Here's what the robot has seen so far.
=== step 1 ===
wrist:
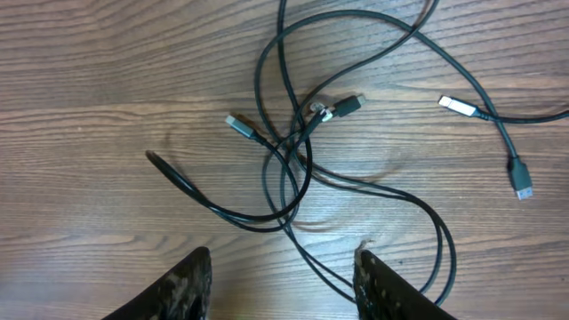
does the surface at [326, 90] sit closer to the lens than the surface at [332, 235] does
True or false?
true

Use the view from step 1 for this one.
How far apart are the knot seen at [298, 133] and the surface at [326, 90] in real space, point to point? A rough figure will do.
5 cm

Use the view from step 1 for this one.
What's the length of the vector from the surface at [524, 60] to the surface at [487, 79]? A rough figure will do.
3 cm

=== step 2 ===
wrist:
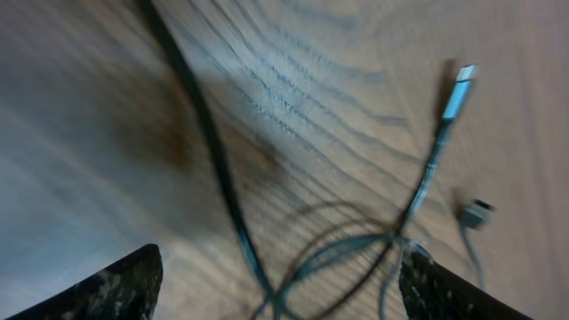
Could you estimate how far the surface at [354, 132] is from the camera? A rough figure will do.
16 cm

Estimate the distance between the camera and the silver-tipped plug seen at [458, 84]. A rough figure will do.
17 cm

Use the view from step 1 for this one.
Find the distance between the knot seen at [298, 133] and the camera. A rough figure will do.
28 cm

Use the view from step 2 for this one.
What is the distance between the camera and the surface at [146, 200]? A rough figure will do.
13 cm

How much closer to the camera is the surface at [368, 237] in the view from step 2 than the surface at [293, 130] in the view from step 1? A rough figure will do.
9 cm

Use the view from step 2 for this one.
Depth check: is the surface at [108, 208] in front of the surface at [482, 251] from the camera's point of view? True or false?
true

